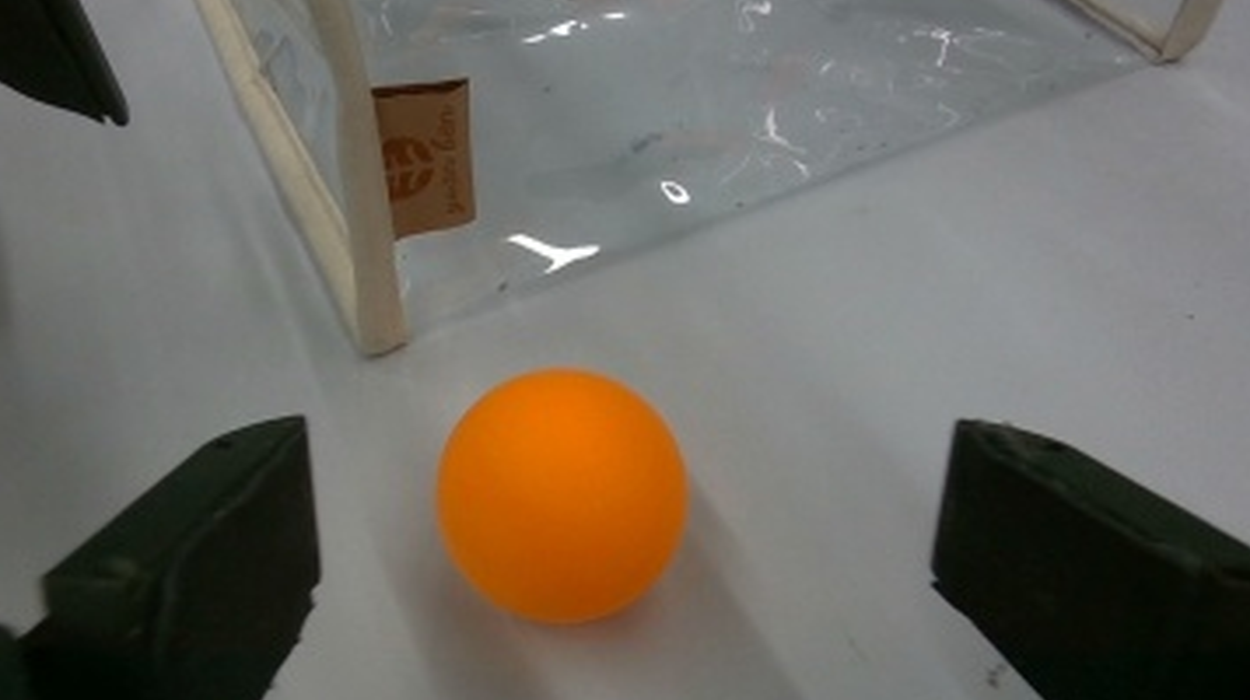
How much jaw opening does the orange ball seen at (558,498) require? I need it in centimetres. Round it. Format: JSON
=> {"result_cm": 4}
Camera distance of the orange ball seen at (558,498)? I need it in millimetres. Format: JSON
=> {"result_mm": 106}
